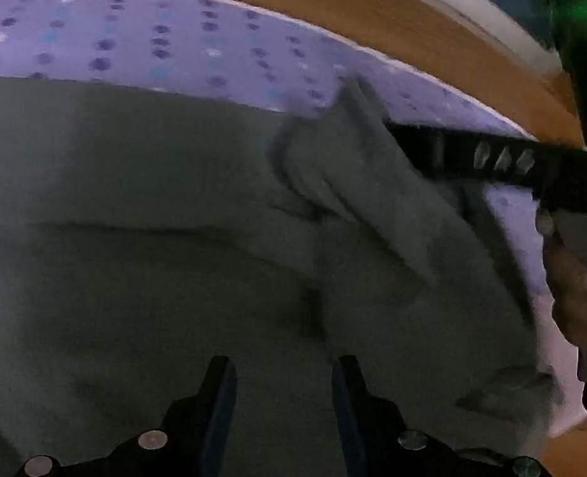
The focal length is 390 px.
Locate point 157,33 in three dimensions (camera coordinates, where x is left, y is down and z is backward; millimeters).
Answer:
(104, -163, -260)

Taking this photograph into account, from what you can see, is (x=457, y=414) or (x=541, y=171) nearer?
(x=541, y=171)

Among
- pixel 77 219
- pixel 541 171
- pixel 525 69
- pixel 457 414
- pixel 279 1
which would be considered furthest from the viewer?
pixel 525 69

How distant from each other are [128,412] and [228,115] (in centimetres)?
17.4

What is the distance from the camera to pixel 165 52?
0.826 ft

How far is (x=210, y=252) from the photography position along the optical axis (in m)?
0.179

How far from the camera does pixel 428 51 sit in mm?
412

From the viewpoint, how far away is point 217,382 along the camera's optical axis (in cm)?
10.3

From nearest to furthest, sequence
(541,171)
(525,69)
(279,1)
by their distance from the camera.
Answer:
(541,171) → (279,1) → (525,69)

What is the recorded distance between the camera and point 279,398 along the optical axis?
0.519 feet

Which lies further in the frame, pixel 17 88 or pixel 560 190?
pixel 17 88

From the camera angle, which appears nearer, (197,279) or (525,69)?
(197,279)

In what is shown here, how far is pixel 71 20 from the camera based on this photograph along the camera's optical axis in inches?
9.02

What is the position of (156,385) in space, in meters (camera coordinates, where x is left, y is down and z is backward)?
(0.054, 0.058, -0.139)

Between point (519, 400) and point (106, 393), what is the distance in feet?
0.777

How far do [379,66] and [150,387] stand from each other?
38.2cm

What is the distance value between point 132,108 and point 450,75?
40.9 centimetres

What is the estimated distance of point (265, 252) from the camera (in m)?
0.191

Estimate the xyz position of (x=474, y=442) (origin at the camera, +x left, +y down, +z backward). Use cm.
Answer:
(-10.5, 11.4, -18.0)

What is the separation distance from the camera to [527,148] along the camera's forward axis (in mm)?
101

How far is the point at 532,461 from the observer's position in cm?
6.4

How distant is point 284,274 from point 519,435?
186mm

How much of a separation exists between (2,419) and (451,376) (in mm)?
215
